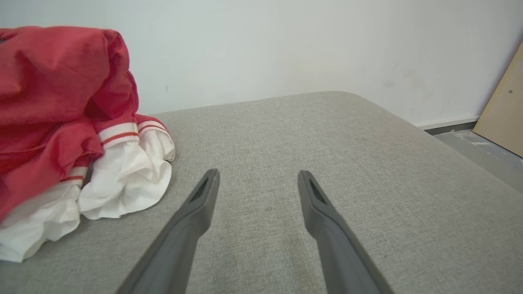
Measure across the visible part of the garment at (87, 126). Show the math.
True size ≈ 15.7 cm
Edges: (87, 27), (87, 218)
Apparent size = 218 − 27 = 191 px
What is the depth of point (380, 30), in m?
0.574
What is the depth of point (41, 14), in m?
0.408
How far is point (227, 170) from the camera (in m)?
0.220
